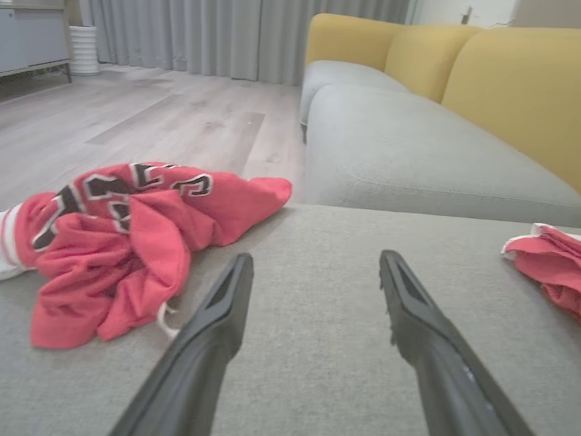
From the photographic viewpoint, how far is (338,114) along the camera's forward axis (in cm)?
98.2

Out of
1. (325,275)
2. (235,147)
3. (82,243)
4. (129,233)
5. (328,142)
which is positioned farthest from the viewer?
(235,147)

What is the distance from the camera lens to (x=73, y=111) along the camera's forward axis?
1.93m

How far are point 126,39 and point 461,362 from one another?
4.16 m

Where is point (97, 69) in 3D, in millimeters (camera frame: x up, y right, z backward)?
(1269, -1652, -2921)

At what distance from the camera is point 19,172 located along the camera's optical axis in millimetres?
1220

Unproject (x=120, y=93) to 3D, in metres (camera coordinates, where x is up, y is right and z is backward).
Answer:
(0.889, -1.208, -2.430)

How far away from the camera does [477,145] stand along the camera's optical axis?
0.78 metres

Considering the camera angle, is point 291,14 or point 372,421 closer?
point 372,421

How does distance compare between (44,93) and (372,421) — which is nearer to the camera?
(372,421)

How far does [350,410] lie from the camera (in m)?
0.18

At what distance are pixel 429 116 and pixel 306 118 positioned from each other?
0.83 meters

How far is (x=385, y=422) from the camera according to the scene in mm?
172

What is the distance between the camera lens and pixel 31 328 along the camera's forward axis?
0.686ft

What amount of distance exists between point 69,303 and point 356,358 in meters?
0.18

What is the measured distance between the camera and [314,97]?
1.51 metres

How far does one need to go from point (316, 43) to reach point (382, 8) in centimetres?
113.7

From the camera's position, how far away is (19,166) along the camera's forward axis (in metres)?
1.26

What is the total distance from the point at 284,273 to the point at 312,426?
128mm

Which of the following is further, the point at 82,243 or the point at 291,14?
the point at 291,14

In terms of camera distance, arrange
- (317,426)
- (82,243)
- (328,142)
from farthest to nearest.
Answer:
(328,142)
(82,243)
(317,426)

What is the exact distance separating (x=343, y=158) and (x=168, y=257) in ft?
1.74

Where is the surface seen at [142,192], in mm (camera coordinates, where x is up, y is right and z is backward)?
(19, -111, -255)
